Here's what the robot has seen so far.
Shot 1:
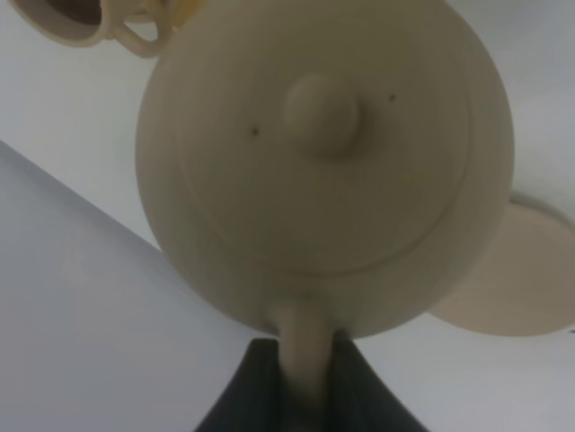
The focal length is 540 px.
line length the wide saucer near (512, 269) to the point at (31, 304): 12.0 inches.
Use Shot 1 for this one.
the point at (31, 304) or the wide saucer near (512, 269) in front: The wide saucer near (512, 269).
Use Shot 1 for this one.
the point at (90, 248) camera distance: 15.0 inches.
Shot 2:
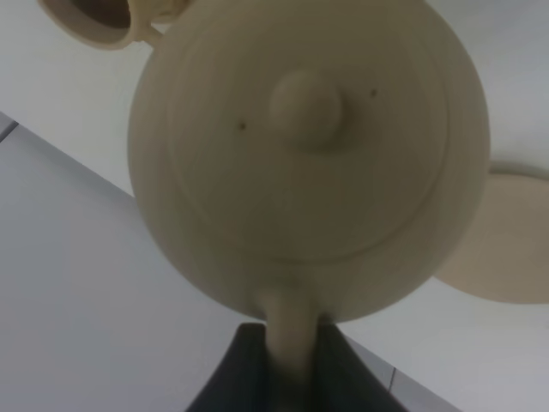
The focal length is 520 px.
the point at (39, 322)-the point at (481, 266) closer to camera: The point at (481, 266).
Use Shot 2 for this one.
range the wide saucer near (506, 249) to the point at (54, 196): 12.0 inches.
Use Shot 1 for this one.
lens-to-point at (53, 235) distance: 14.8 inches.
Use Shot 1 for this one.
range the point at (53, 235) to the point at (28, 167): 1.9 inches.
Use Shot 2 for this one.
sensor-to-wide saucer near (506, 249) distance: 10.9 inches.
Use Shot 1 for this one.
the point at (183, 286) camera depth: 15.6 inches.
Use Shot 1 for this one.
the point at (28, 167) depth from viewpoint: 14.7 inches.
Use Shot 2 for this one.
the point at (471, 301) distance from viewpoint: 12.7 inches.
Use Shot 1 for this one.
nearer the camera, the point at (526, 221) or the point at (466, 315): The point at (526, 221).
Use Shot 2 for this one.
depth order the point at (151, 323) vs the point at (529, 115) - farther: The point at (151, 323).
